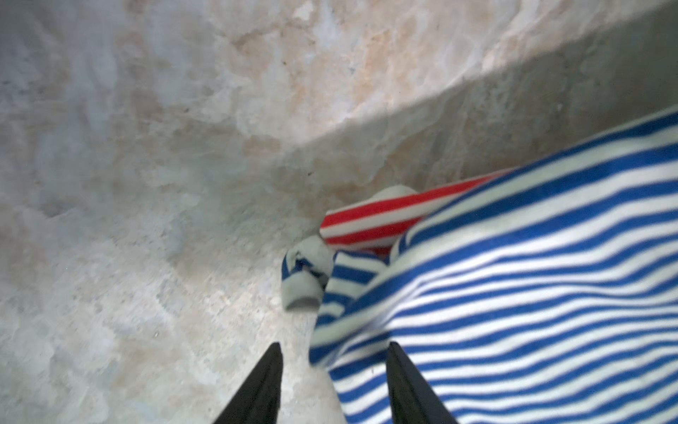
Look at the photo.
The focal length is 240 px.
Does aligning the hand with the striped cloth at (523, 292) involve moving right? Yes.
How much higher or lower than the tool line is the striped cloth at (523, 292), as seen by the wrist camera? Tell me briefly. Move 1.9 centimeters up.
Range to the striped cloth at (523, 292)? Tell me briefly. The depth is 9.7 centimeters.
